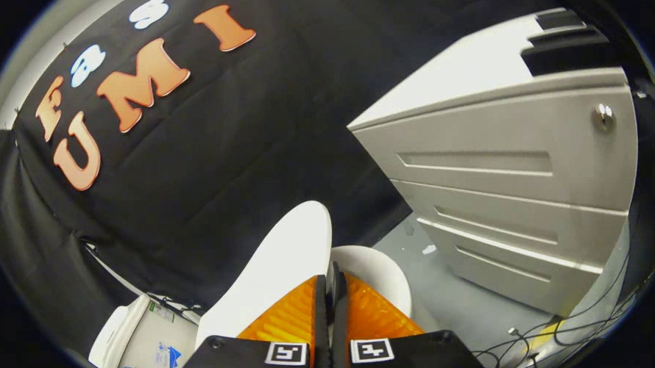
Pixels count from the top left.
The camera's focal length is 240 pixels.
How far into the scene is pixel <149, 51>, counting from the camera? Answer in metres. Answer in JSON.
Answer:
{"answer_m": 0.674}
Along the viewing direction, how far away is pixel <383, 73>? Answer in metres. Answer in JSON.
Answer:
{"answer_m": 1.031}
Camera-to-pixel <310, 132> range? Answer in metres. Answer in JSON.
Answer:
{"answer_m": 0.998}
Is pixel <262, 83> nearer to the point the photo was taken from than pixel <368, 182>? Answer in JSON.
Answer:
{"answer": true}
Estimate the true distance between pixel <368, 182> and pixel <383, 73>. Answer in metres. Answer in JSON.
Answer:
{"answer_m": 0.623}
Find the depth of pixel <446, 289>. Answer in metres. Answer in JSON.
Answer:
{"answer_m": 0.634}
